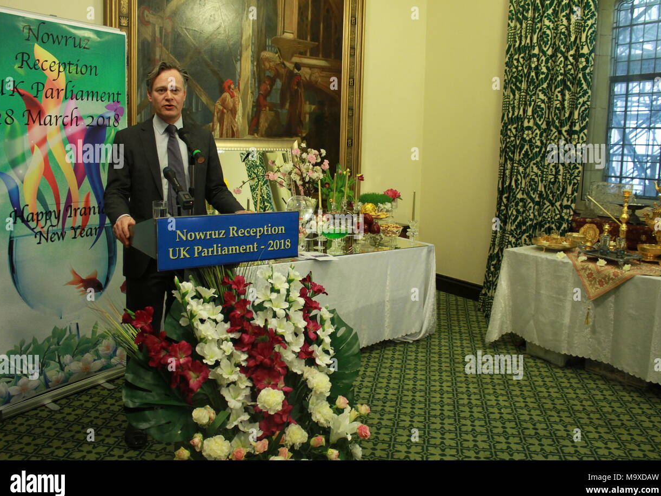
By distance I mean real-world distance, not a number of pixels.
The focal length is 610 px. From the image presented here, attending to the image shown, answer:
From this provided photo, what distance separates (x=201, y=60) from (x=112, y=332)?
12.0 feet

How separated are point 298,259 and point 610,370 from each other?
228cm

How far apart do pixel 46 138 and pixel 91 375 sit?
1.49m

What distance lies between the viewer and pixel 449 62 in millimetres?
6424

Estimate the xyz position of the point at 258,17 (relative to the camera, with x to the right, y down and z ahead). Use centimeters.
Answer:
(-62, -200, 532)

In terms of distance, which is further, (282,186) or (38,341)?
(282,186)

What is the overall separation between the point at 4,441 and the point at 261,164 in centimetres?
304

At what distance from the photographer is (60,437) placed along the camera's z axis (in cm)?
321

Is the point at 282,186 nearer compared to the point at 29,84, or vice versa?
the point at 29,84

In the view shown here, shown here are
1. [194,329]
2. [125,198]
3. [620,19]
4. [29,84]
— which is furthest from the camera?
[620,19]

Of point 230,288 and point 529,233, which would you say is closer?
point 230,288

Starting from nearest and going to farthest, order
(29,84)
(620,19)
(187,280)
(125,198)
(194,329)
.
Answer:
1. (194,329)
2. (187,280)
3. (125,198)
4. (29,84)
5. (620,19)

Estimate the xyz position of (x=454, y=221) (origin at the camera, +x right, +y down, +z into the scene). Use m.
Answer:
(1.33, -0.28, 6.57)

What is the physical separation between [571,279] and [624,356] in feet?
1.98

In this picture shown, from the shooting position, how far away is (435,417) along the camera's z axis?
11.6ft

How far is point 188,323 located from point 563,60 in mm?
4457

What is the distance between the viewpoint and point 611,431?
338 cm

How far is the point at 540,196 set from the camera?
5.40 meters

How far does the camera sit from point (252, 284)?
1.97 metres

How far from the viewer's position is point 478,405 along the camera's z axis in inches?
146

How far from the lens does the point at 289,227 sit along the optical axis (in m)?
2.02

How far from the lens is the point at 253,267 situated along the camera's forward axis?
3483 mm

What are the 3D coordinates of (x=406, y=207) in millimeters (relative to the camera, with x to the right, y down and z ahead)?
(854, -454, 6855)
